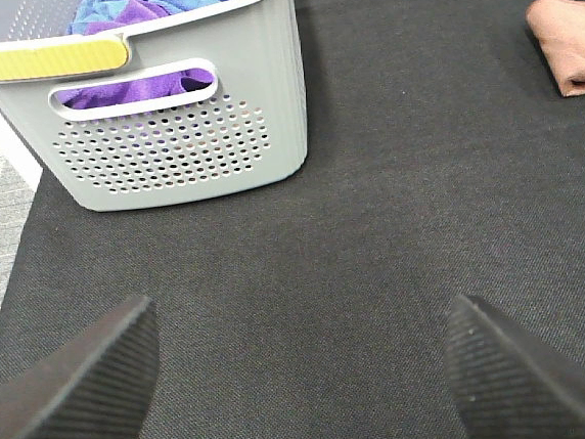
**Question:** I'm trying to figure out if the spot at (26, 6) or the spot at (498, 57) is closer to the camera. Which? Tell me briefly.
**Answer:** The spot at (26, 6), I think.

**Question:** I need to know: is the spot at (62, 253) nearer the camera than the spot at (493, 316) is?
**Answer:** Nope.

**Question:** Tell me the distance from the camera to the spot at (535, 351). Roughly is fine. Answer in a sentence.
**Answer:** That's 9 cm.

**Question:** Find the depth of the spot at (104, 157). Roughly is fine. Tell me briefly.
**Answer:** Around 40 cm.

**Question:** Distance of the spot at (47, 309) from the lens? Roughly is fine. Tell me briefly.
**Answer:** Maybe 42 cm.

